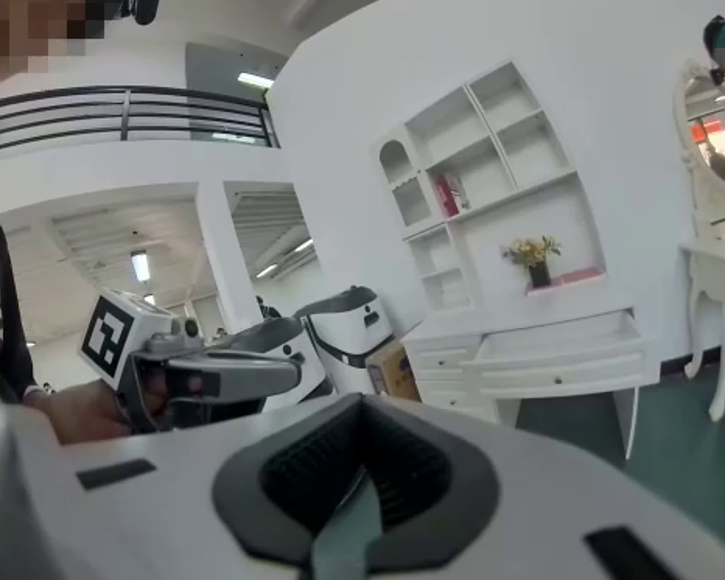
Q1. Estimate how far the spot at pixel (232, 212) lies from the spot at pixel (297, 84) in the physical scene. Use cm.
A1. 164.6

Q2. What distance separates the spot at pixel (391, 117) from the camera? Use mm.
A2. 1460

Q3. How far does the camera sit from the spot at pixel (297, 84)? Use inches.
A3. 75.8

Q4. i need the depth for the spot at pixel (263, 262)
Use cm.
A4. 583.3

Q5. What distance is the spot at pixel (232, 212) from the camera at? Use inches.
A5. 103.4

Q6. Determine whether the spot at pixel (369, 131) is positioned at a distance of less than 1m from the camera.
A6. no

